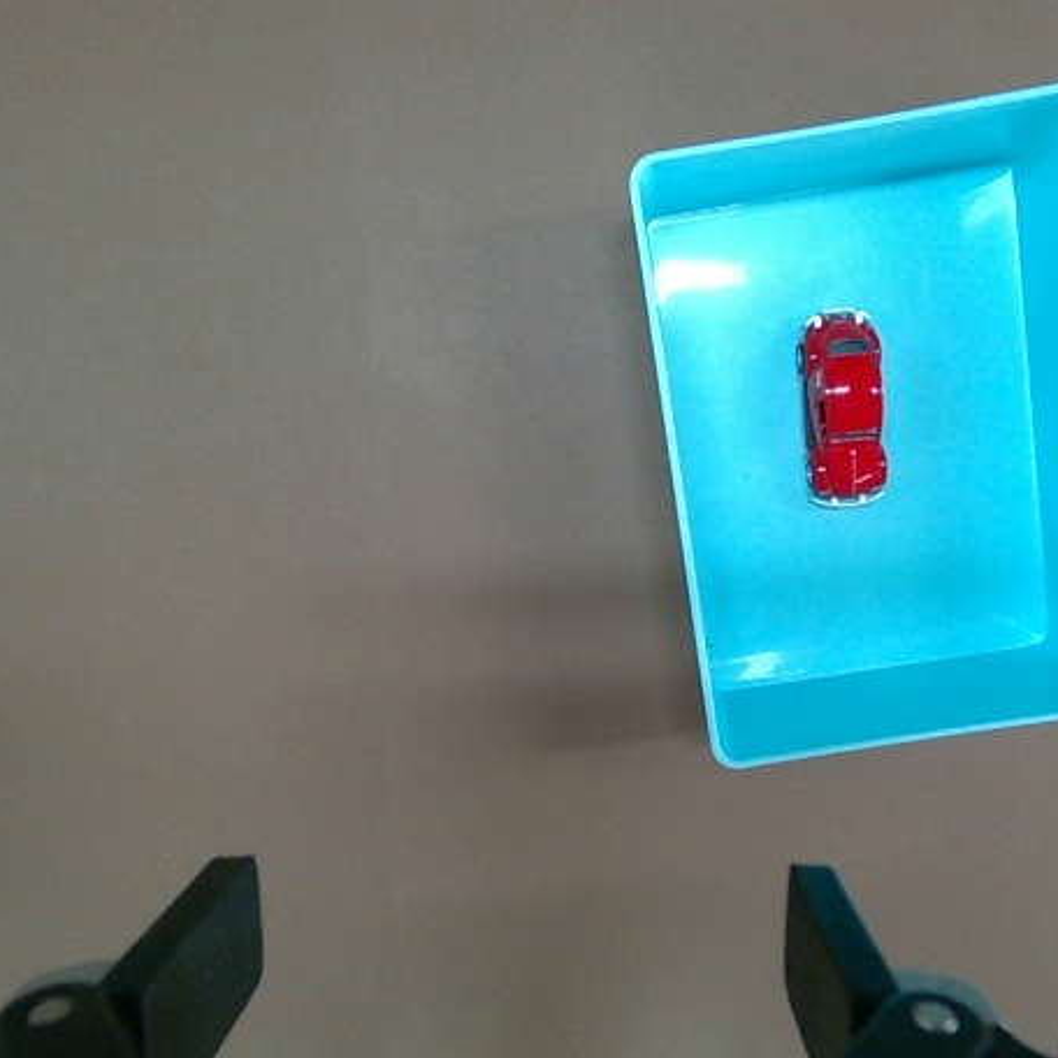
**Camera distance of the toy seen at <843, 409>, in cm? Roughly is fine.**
51 centimetres

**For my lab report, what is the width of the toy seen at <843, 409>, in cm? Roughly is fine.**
4 centimetres

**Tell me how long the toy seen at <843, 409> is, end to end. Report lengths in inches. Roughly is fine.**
4 inches

